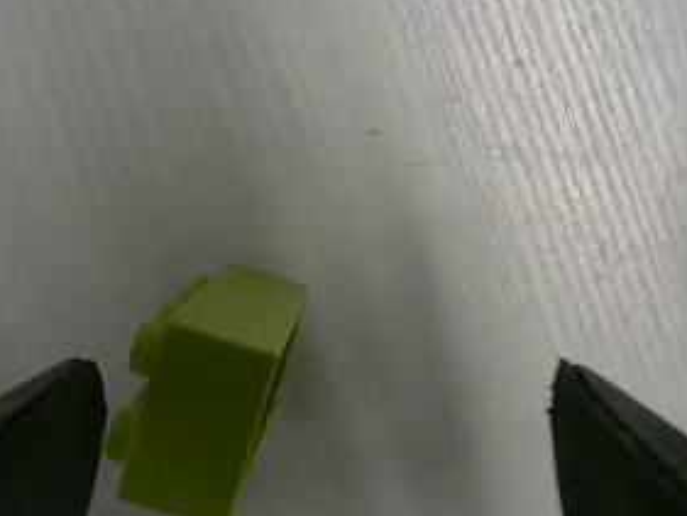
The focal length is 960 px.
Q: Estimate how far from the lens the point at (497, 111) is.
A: 20.7 centimeters
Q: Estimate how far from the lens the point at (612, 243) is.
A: 21.0 centimeters
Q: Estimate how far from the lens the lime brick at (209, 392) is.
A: 15.4 centimeters
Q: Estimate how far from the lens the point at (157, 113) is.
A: 21.0 centimeters
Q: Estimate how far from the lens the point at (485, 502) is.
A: 21.9 centimeters
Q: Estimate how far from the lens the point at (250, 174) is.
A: 21.1 centimeters
